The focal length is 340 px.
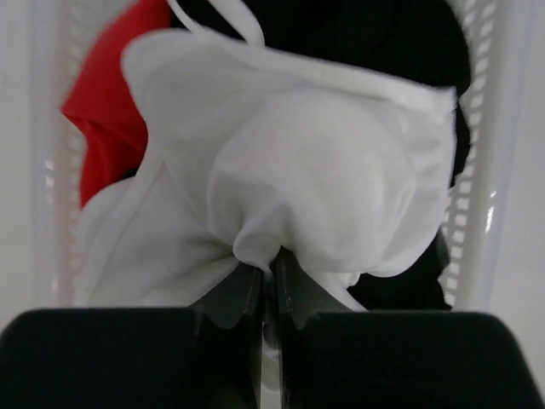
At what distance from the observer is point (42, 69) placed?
177mm

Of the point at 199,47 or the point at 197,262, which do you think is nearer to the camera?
the point at 199,47

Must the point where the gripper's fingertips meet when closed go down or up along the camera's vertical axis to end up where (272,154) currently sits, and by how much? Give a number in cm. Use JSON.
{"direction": "up", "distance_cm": 3.8}

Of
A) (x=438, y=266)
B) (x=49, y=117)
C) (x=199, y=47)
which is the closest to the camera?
(x=199, y=47)

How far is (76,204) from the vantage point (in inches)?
7.66

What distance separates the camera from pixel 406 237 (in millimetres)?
142

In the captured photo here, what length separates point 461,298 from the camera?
207 mm

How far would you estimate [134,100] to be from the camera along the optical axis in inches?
5.31

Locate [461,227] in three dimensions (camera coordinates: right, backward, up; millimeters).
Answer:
(117, -207, -11)

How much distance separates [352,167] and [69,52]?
0.17 metres

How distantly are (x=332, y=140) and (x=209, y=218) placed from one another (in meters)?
0.06

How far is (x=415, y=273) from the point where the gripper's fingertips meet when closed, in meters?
0.09

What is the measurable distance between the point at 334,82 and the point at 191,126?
58mm

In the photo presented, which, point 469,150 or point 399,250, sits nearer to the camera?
point 399,250

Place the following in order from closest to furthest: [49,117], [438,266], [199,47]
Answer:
[199,47], [49,117], [438,266]

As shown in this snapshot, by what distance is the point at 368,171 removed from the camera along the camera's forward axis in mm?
127

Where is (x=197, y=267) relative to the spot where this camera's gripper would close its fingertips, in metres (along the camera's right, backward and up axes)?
(-0.033, -0.001, -0.009)

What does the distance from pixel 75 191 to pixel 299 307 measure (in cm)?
17.1

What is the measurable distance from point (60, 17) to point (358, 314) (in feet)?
0.72

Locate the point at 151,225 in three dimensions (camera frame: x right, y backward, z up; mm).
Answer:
(-54, -147, -7)

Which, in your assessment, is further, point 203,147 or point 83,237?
point 83,237

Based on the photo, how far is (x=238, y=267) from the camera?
0.11 metres

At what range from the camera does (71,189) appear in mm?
191

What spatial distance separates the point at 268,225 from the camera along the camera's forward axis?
12.9 cm

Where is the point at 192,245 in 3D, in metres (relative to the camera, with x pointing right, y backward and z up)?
(-0.036, -0.146, -0.016)

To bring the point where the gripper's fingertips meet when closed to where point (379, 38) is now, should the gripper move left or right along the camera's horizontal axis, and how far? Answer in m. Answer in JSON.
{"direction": "right", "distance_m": 0.050}

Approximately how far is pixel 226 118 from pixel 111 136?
6.7 cm
